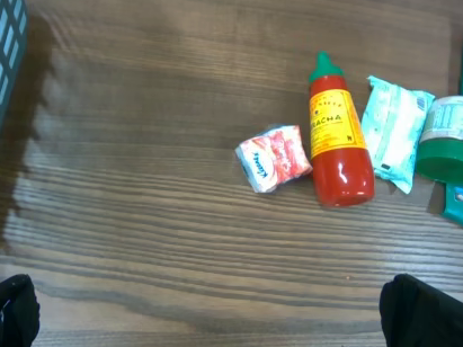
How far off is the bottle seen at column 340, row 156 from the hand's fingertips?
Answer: 12.0 in.
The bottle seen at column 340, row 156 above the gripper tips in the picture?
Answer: Yes.
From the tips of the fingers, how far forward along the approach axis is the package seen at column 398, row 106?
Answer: Something like 13.6 in.
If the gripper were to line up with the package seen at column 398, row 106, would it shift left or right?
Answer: Easy: right.
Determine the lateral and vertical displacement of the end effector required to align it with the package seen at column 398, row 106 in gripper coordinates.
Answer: It's 8.5 in to the right and 2.2 in down in the gripper's frame.
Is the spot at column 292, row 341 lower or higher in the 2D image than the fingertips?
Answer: The spot at column 292, row 341 is lower in the 2D image.
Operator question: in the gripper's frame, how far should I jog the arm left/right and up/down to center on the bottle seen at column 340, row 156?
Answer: To center the bottle seen at column 340, row 156 on the tool axis, the gripper moves 5.0 in to the right and 3.3 in down.
